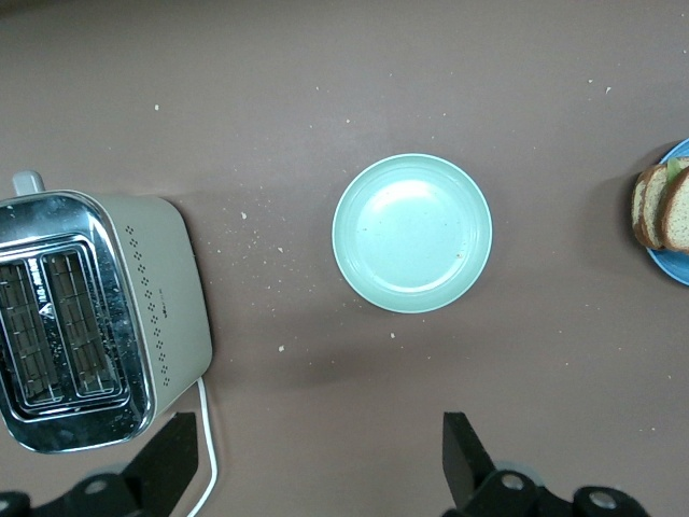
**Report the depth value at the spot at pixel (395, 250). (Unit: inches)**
Looks like 21.5 inches.

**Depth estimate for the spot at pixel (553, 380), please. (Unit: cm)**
56.4 centimeters or so.

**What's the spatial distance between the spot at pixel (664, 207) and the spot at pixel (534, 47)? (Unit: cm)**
24.5 centimeters

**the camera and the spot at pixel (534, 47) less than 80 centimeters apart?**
yes

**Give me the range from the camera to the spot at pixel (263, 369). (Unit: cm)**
I'd say 57.7 centimeters.

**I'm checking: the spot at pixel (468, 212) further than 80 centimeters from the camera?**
no

